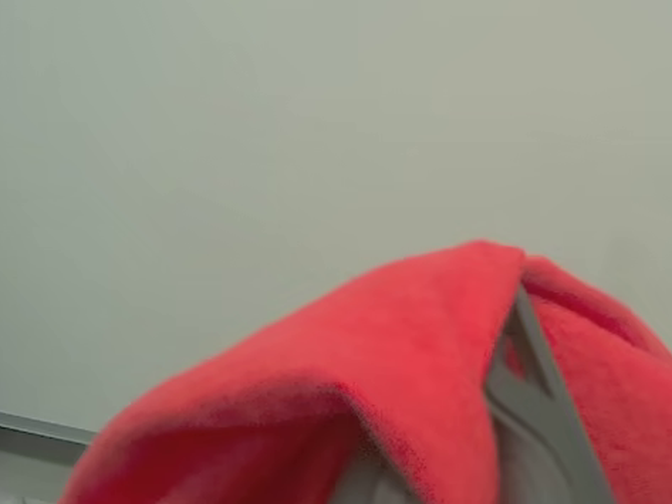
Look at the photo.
How far does the spot at pixel (274, 134) lie from the point of view of this shot?
1: 30.2 cm
2: 62.6 cm
Answer:
2
Please determine how far apart the spot at pixel (87, 337) and the spot at pixel (475, 64) are.
1: 50.2 cm
2: 16.3 cm
3: 9.3 cm
4: 28.6 cm
Answer:
1
How far away from the viewer does the spot at pixel (76, 416) sit?
1: 125.5 cm
2: 83.9 cm
Answer:
2
Quick one: depth of the spot at pixel (443, 188)?
1: 59.6 cm
2: 29.7 cm
Answer:
1
Which object, the spot at pixel (87, 337) or the spot at pixel (399, 183), has more distance to the camera?
1: the spot at pixel (399, 183)
2: the spot at pixel (87, 337)
Answer:
2
Compute the depth of the spot at pixel (253, 68) in camera coordinates.
1: 104.1 cm
2: 60.7 cm
3: 35.4 cm
Answer:
2
